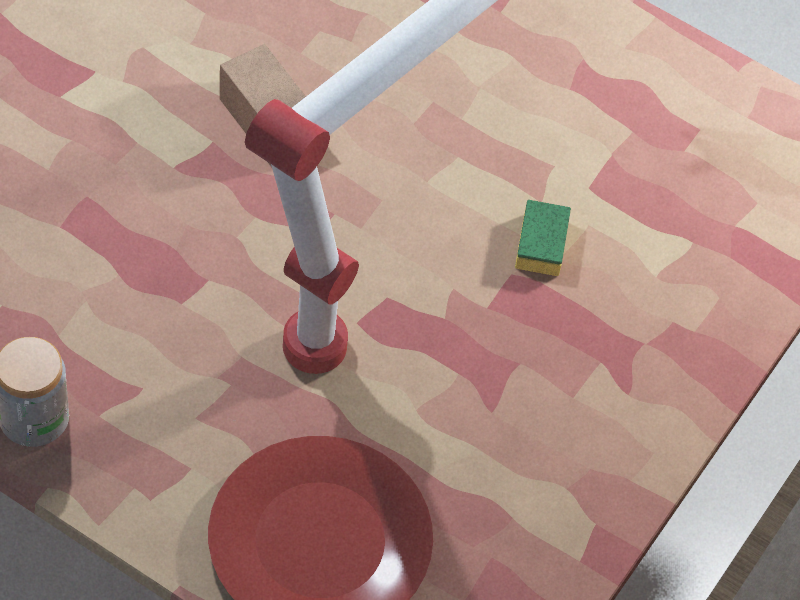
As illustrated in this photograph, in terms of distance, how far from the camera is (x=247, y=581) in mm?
2770

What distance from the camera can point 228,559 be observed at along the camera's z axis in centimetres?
278.1

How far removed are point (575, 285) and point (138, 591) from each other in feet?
3.011

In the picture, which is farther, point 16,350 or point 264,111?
point 16,350

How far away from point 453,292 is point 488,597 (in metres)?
0.420

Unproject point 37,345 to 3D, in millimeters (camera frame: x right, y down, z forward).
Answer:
(-418, 53, 2788)

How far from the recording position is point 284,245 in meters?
3.039

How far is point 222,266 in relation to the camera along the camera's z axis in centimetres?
301.5

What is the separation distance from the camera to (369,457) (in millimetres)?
2865

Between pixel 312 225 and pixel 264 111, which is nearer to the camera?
pixel 264 111

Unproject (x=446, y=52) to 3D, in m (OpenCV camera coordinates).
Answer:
(0.062, -0.331, 3.226)

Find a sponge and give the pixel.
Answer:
[543, 237]

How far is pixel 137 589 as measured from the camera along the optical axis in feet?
11.691

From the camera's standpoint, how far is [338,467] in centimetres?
286.1

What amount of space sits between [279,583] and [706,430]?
1.840 feet

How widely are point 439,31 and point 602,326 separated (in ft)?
1.821

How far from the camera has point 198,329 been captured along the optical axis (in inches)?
116.64

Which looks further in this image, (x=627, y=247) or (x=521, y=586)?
(x=627, y=247)
